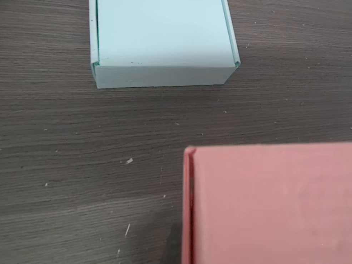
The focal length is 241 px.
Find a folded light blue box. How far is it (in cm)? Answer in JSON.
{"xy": [158, 25], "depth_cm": 25.0}
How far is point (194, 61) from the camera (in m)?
0.250
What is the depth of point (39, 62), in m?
0.244
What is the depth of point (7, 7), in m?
0.252
